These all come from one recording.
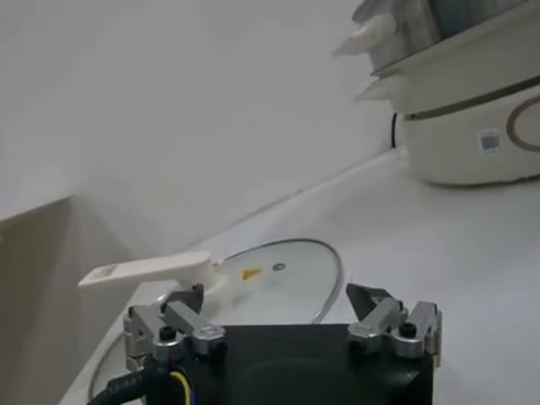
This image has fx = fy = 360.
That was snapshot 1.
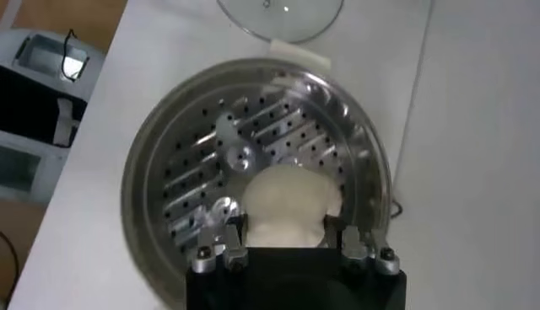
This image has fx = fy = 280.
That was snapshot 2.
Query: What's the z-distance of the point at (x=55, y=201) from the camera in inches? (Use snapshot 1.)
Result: 26.1 inches
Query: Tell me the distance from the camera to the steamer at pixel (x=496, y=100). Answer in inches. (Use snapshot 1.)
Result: 12.3 inches
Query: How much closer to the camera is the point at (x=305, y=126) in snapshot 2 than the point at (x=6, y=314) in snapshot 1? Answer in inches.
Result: 14.2 inches
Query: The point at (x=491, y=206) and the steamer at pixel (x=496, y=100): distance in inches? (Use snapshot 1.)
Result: 3.6 inches
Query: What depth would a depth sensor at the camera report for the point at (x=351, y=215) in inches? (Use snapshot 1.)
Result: 18.7 inches
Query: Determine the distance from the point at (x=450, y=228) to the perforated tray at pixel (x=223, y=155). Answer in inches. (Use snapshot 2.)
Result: 20.4 inches
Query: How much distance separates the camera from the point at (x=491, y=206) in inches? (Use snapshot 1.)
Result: 13.0 inches
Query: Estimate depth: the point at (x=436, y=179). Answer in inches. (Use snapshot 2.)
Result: 23.4 inches
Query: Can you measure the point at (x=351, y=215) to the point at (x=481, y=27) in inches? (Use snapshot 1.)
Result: 9.8 inches
